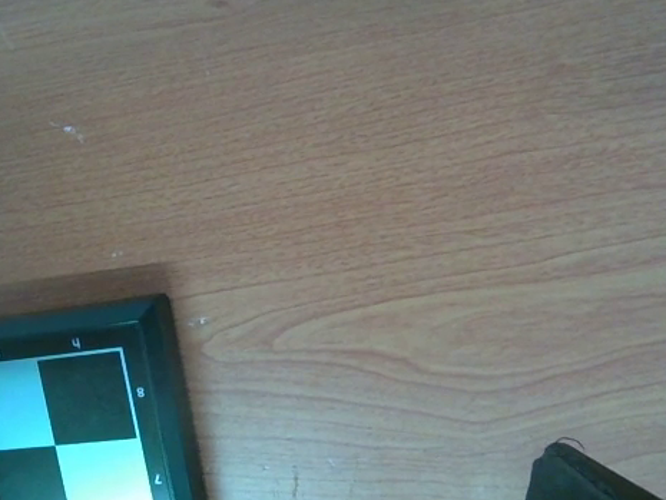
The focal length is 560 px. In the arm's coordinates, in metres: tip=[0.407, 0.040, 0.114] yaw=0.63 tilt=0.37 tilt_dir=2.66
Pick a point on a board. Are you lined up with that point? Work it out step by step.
Board: at (75, 397)
Spot straight below the gripper: (316, 333)
Error right in the image ≈ -0.083 m
Error up in the image ≈ -0.024 m
Image right, in the arm's axes = (cos(yaw), sin(yaw)) = (cos(0.63), sin(0.63)) = (0.808, 0.589)
Image up, in the arm's axes = (-sin(yaw), cos(yaw)) = (-0.589, 0.808)
Move = error right × image right + error up × image up = -0.083 × (0.808, 0.589) + (-0.024) × (-0.589, 0.808) = (-0.053, -0.068) m
Target = tip + move = (0.407, 0.040) + (-0.053, -0.068) = (0.354, -0.028) m
Distance to move = √((-0.053)² + (-0.068)²) = 0.086 m
Lined up (within 0.02 m)? 0.086 ≥ 0.02, so no
